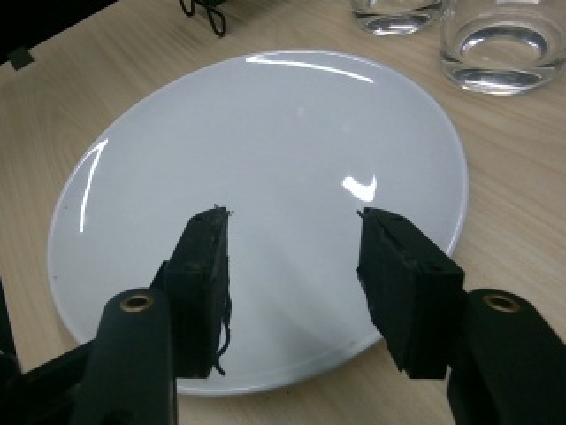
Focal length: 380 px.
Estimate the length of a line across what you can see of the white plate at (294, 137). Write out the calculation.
Actual span ≈ 19.0 cm
Edges: (56, 306), (456, 139)
Span in the image = √((456 − 56)² + (306 − 139)²) = 433 px
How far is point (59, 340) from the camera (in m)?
0.185
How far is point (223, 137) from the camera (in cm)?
23.3
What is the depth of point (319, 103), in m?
0.225
